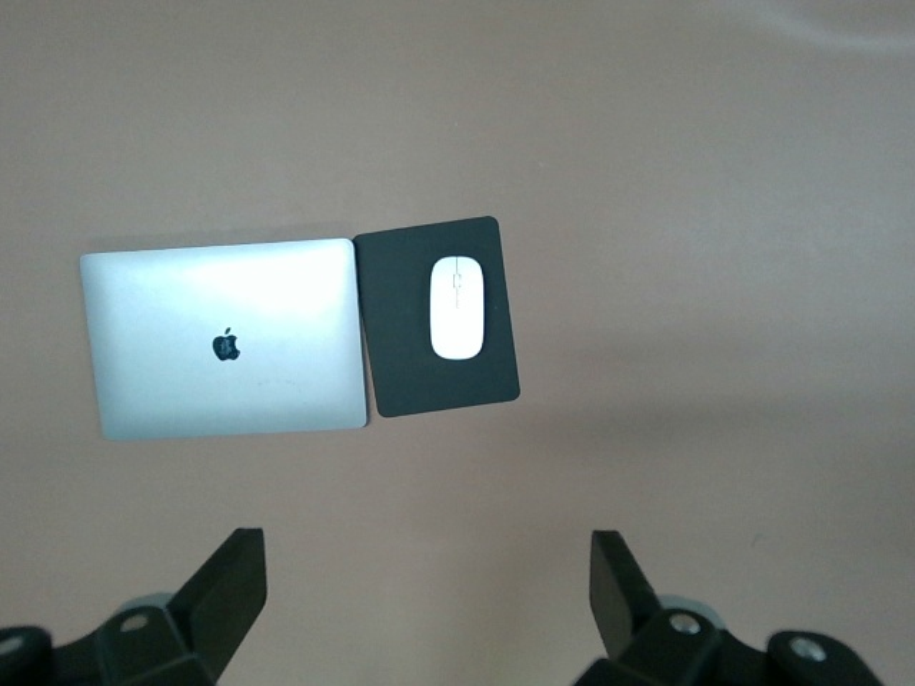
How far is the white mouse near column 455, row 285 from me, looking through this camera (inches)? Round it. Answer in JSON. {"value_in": 24}
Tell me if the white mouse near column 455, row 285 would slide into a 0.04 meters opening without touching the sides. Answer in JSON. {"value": false}
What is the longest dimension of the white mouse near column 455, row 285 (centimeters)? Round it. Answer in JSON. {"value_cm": 11}
